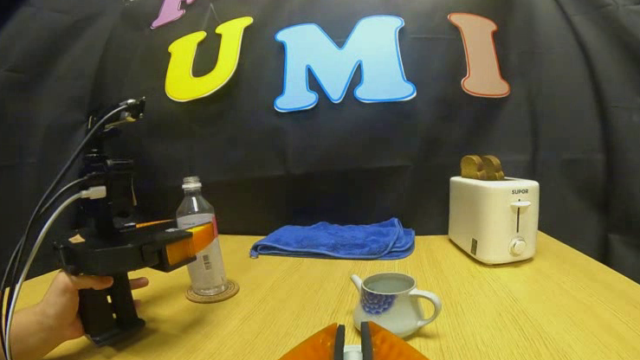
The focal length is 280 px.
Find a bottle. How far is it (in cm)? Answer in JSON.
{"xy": [196, 211], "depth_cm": 34.6}
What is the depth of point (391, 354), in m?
0.102
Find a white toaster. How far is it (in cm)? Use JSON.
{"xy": [492, 205], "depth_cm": 42.4}
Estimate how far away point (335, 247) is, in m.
0.566
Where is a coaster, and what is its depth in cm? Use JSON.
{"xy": [230, 292], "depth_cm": 38.3}
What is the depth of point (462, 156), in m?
0.641
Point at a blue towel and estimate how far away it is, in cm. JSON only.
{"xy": [380, 240], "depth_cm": 57.6}
